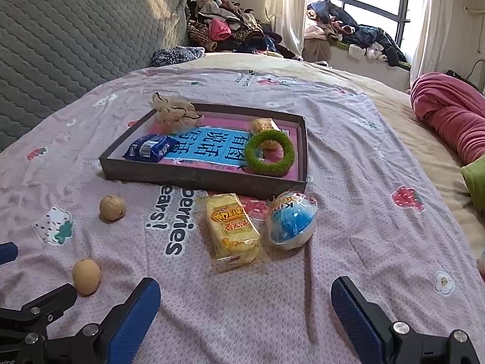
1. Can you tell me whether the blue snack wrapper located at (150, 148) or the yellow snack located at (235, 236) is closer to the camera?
Of the blue snack wrapper located at (150, 148) and the yellow snack located at (235, 236), the one in front from the camera's view is the yellow snack.
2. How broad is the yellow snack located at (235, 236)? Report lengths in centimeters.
The yellow snack located at (235, 236) is roughly 3.9 cm across.
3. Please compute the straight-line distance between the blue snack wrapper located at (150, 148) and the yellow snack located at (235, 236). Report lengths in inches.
Straight-line distance, the blue snack wrapper located at (150, 148) to the yellow snack located at (235, 236): 8.3 in.
